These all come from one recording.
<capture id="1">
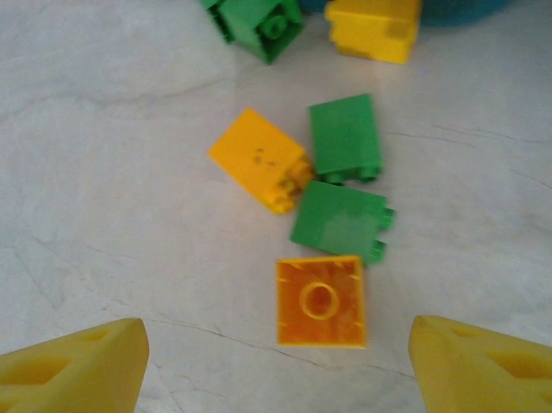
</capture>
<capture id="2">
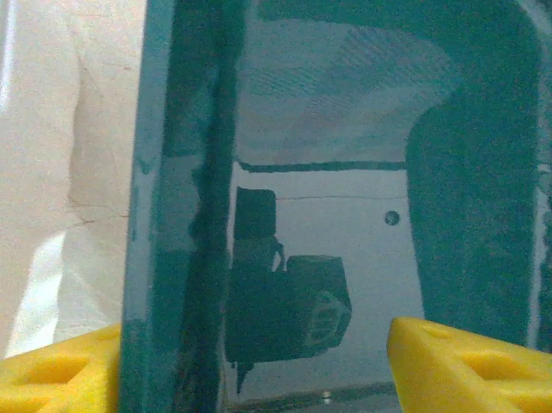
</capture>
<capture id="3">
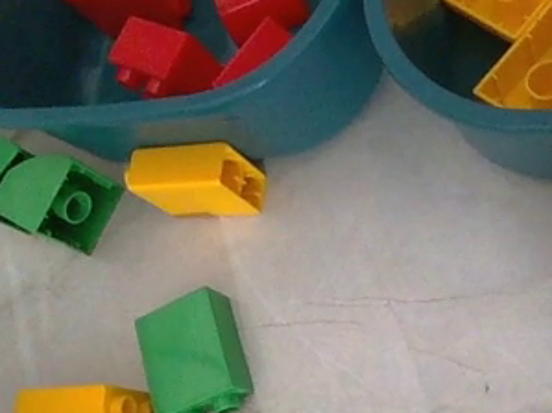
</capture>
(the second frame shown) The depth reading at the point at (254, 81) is 134 millimeters.
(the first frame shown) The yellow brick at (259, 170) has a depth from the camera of 155 millimeters.
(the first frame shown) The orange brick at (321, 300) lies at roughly 129 millimeters from the camera.
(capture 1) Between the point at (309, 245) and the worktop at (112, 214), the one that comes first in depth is the point at (309, 245).
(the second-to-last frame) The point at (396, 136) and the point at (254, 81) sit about 63 millimeters from each other.
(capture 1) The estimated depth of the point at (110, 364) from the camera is 74 millimeters.
